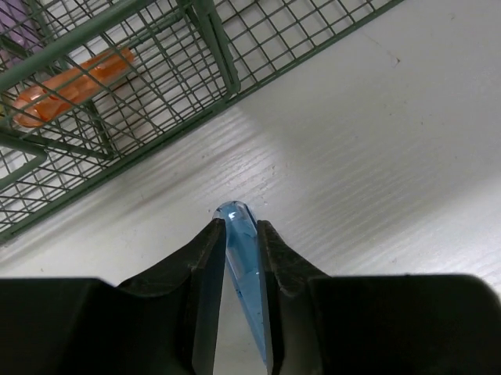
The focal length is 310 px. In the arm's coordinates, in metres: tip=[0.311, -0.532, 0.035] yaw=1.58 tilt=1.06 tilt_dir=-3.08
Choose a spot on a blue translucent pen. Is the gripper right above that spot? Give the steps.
Blue translucent pen: pixel (243, 249)
Spot straight below the gripper: (241, 225)
Offset right in the image ~ 0.001 m
Offset up in the image ~ -0.012 m
Image right, in the arm's axes = (cos(yaw), sin(yaw)) = (cos(1.58), sin(1.58)) = (-0.009, 1.000)
Image up, in the arm's axes = (-sin(yaw), cos(yaw)) = (-1.000, -0.009)
Move = offset right * image right + offset up * image up = 0.001 * (-0.009, 1.000) + (-0.012) * (-1.000, -0.009) = (0.012, 0.001) m
Target = tip + move = (0.311, -0.532) + (0.012, 0.001) = (0.323, -0.531) m
Length of the move = sqrt(0.012**2 + 0.001**2) = 0.012 m
Lined up (within 0.02 m)? 0.012 < 0.02, so yes
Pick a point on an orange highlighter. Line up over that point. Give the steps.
Orange highlighter: pixel (112, 66)
Spot straight below the gripper: (241, 225)
Offset right in the image ~ -0.059 m
Offset up in the image ~ 0.076 m
Image right, in the arm's axes = (cos(yaw), sin(yaw)) = (cos(1.58), sin(1.58)) = (-0.009, 1.000)
Image up, in the arm's axes = (-sin(yaw), cos(yaw)) = (-1.000, -0.009)
Move = offset right * image right + offset up * image up = -0.059 * (-0.009, 1.000) + 0.076 * (-1.000, -0.009) = (-0.075, -0.060) m
Target = tip + move = (0.311, -0.532) + (-0.075, -0.060) = (0.236, -0.592) m
Length of the move = sqrt((-0.075)**2 + (-0.060)**2) = 0.096 m
Lined up to begin with (within 0.02 m)? 0.096 >= 0.02, so no
